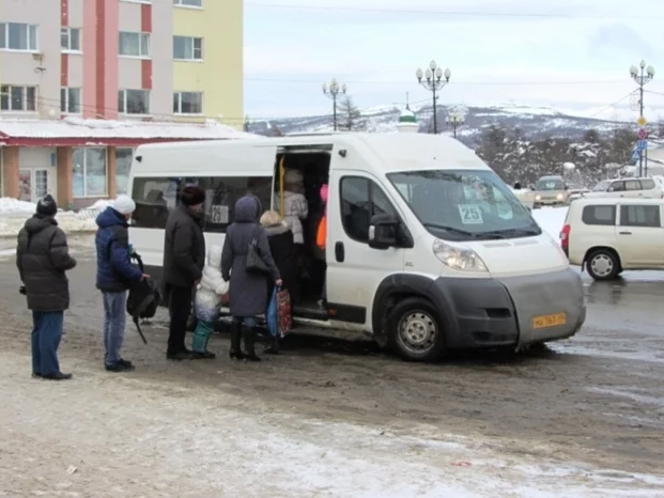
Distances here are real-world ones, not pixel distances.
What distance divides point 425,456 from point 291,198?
5878mm

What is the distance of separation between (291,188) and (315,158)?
0.47 m

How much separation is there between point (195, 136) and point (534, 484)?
4701 centimetres

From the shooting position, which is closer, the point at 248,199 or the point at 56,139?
the point at 248,199

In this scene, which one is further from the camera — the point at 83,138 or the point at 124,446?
the point at 83,138

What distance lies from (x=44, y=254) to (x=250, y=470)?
380 cm

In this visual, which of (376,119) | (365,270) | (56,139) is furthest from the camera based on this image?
(376,119)

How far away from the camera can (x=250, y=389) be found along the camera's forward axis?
902cm

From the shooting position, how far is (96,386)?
8.83 m

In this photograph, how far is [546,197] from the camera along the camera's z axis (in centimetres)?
5125

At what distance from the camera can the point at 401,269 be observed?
34.2 feet

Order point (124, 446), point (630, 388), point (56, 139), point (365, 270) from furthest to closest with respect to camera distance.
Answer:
point (56, 139) → point (365, 270) → point (630, 388) → point (124, 446)

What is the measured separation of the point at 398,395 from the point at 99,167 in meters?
44.6

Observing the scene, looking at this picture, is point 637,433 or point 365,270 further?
point 365,270

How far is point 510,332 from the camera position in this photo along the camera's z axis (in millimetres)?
9917

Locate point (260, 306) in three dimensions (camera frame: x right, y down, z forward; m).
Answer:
(-0.77, 0.61, 10.44)

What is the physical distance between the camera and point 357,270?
1091cm

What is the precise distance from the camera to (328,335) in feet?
40.6

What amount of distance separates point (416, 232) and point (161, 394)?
336 cm

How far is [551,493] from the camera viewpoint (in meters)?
5.54

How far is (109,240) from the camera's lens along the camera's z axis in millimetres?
9334

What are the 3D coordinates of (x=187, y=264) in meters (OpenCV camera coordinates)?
(-1.49, 0.16, 10.07)

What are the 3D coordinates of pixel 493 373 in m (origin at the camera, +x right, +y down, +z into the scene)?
(1.63, 1.26, 9.82)
